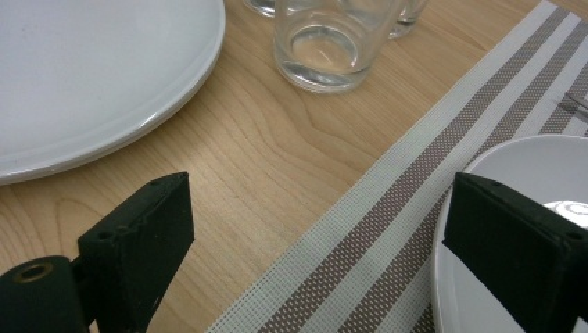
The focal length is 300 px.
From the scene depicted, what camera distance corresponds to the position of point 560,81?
224 mm

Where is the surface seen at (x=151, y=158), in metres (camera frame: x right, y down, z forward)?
(-0.070, -0.004, 0.148)

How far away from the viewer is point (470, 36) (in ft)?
0.78

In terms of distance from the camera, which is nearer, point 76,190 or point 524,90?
point 76,190

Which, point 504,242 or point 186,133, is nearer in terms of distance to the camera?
point 504,242

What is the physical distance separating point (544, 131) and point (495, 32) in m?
0.10

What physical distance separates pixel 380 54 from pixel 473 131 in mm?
80

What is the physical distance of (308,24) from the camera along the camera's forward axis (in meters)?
0.16

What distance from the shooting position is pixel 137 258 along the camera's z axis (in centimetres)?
6.4

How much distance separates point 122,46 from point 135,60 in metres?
0.01

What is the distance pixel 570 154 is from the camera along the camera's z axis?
0.17 m

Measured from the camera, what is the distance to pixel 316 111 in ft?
0.58

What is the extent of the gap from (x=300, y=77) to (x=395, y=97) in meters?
0.06

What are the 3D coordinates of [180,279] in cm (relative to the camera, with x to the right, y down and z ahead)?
(-4.6, 4.6, 12.2)

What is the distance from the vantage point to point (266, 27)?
211 mm

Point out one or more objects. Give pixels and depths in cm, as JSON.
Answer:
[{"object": "striped placemat", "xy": [387, 229], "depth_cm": 14.5}]

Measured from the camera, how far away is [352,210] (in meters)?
0.15

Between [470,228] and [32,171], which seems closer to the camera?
[470,228]
